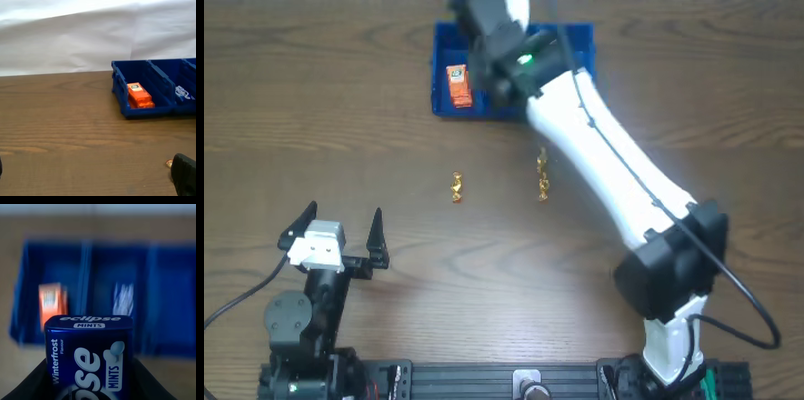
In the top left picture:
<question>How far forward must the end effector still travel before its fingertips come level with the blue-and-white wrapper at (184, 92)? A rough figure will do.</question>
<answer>Roughly 13 in.</answer>
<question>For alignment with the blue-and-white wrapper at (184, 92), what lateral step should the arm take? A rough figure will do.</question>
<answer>9 in right.</answer>
